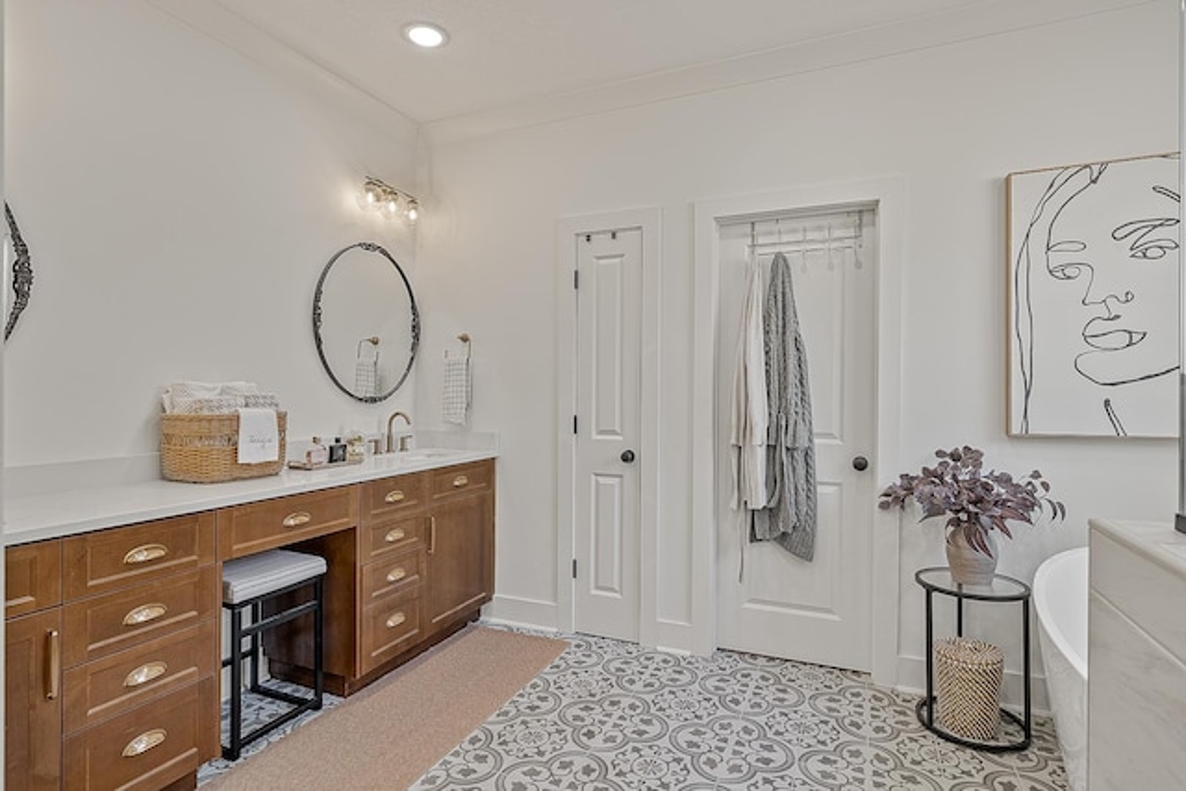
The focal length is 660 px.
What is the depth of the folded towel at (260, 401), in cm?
260.8
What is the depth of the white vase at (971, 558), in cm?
242.8
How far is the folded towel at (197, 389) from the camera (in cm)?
250.0
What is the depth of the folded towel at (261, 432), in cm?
247.5
